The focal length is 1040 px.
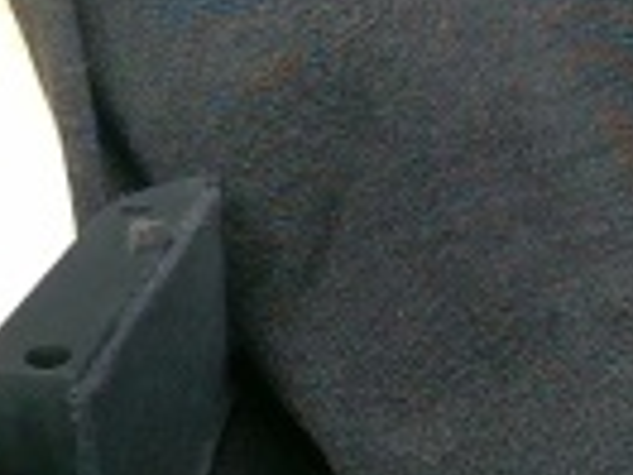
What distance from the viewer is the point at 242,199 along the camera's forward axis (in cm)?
12.1

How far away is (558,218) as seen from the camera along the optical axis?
11.6 centimetres

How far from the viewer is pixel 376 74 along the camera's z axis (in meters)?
0.12

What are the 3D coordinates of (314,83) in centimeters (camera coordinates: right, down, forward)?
(0.0, -1.8, 12.0)

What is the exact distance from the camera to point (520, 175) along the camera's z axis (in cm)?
11.7

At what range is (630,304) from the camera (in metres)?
0.11

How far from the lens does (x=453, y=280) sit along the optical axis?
11.8 centimetres

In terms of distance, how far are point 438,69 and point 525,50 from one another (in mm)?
13

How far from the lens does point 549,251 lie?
116 millimetres

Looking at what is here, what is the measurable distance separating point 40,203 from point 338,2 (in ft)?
0.15

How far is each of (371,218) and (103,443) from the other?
4.9 centimetres

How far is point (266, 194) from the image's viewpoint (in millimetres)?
120

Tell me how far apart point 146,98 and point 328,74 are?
0.080ft

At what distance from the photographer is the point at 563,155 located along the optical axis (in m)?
0.12

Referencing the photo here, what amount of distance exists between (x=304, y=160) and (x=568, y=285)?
0.108 ft

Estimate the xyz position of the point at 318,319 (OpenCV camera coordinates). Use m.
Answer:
(0.001, 0.009, 0.119)

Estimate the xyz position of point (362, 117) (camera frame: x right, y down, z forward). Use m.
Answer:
(0.006, -0.014, 0.118)
